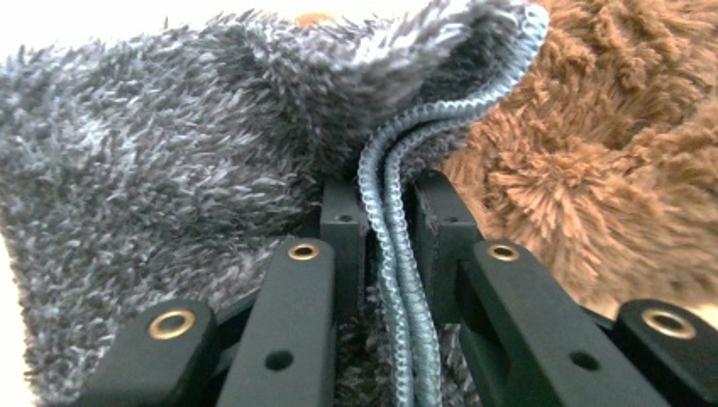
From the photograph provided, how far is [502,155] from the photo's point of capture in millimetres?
141

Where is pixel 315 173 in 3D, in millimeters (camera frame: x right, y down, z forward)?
(-13, -9, 113)

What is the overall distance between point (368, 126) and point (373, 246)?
0.031m

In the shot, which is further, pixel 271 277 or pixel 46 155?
pixel 46 155

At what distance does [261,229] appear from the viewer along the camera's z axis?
0.116m

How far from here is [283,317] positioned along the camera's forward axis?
0.188 ft

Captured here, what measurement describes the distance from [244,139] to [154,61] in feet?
0.111

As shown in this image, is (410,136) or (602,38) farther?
(602,38)

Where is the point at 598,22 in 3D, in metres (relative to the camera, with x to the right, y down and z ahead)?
(0.091, -0.069, 0.138)

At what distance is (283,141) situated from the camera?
0.111 metres

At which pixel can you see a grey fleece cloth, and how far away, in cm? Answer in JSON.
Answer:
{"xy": [170, 144], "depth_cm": 10.4}

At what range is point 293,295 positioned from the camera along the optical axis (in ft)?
0.203

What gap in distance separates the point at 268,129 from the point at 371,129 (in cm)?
3.3

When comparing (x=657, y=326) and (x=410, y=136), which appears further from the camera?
(x=410, y=136)

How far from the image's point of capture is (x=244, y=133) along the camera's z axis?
0.108 meters

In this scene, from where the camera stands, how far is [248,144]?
0.357 feet

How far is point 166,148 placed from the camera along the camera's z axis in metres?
0.104
